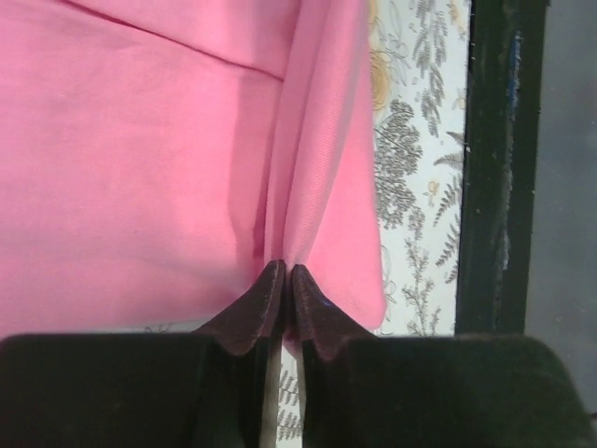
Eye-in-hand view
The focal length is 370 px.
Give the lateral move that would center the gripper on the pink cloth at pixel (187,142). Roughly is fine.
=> Left by 41 millimetres.
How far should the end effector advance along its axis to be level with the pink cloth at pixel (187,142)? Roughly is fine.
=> Roughly 40 millimetres.
